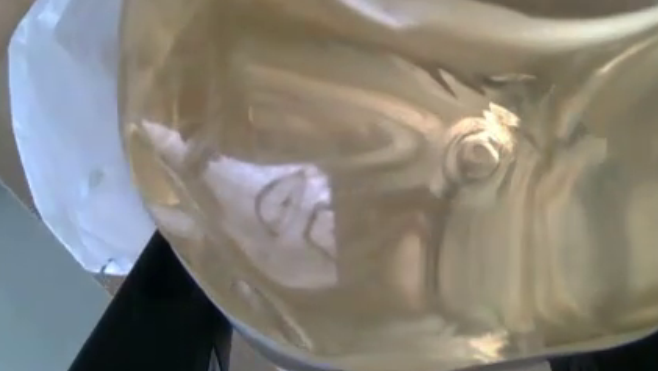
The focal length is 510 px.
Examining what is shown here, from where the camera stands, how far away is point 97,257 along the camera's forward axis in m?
0.34

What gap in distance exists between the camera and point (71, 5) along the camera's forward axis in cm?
37.6

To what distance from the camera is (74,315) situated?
1357 millimetres

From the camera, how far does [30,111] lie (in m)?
0.36

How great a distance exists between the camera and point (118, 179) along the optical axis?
1.266 ft

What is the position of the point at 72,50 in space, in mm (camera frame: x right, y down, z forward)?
(-196, -103, 384)

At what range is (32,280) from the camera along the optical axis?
1446 millimetres

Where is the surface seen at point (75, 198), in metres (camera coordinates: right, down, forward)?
(-0.177, 0.009, 0.355)

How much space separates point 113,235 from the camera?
0.35 metres

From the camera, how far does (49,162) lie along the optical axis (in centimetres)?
35.2

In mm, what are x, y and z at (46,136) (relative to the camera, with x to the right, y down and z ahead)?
(-200, -34, 358)

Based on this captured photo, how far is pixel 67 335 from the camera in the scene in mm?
1336
